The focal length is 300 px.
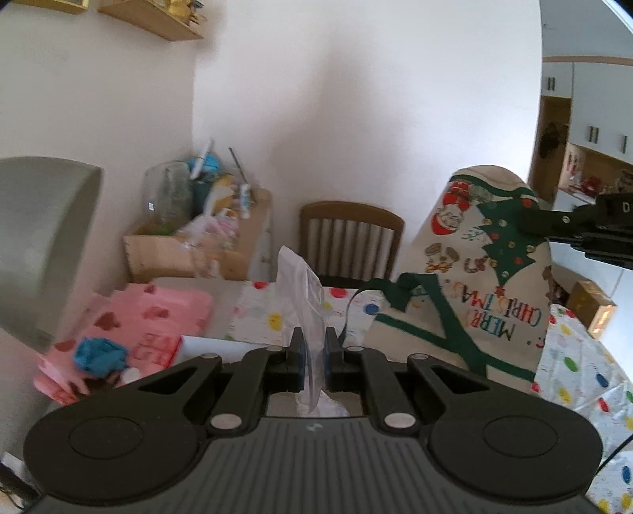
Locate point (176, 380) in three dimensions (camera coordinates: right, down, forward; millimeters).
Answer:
(-40, 35, 75)

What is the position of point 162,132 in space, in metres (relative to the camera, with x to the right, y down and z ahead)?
(-0.491, -0.418, 0.803)

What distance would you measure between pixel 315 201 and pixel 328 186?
0.280ft

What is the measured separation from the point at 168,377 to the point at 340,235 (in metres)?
1.24

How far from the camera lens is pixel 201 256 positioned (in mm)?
601

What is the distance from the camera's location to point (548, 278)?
16.0 cm

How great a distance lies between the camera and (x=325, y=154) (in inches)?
45.42

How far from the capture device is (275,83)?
1.00m

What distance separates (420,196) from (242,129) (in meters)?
0.82

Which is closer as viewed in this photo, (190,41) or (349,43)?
(190,41)

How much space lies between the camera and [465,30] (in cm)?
86.3

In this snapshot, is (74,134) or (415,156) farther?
(415,156)

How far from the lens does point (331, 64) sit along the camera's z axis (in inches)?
38.32

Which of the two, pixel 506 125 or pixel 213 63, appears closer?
pixel 213 63

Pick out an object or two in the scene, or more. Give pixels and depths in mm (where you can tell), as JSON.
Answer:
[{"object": "polka-dot tablecloth", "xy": [574, 358]}, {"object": "wall", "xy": [356, 99], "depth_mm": 1046}, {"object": "lamp", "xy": [44, 245]}, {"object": "chair", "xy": [350, 241], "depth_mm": 1295}]

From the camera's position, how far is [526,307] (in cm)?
16.4

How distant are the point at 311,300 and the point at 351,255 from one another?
3.942 feet

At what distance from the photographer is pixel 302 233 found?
124.9cm
